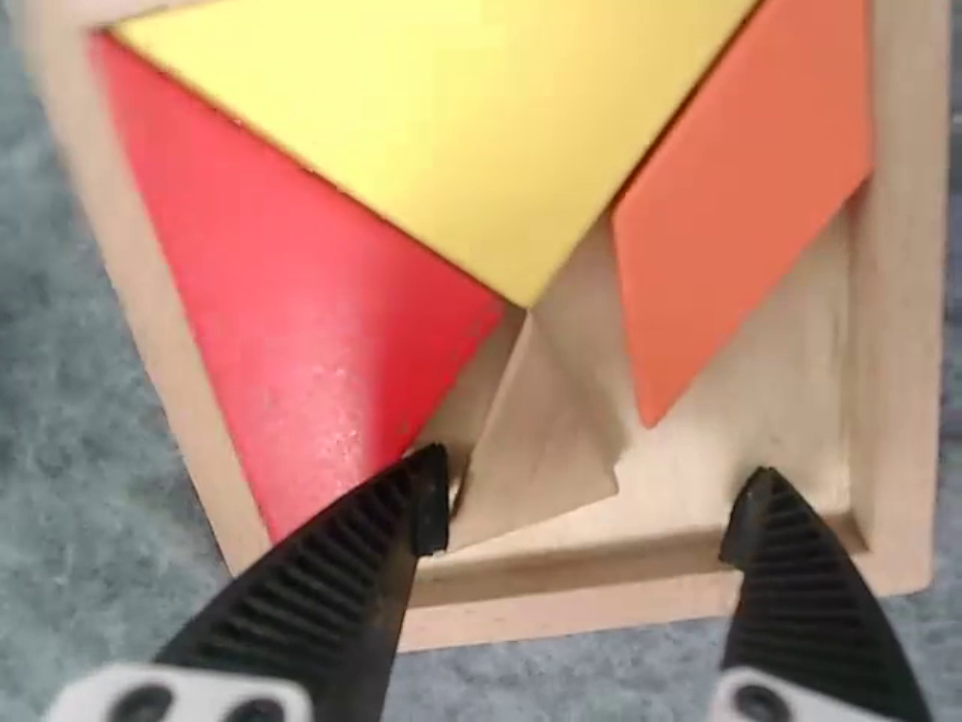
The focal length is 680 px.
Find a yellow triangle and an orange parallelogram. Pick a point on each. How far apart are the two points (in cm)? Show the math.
Yellow triangle: at (450, 137), depth ≈ 9.5 cm
Orange parallelogram: at (737, 209), depth ≈ 9.5 cm
Offset in the image plane ≈ 4.1 cm
Depth offset = 9.5 - 9.5 = 0.0 cm
Distance = √(offset in the image plane² + depth offset²) = √(4.1² + 0.0²) = 4.1 cm
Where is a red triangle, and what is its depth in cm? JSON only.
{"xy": [299, 330], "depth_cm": 10.7}
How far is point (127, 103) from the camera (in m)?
0.098
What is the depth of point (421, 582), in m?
0.127
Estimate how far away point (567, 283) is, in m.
0.107
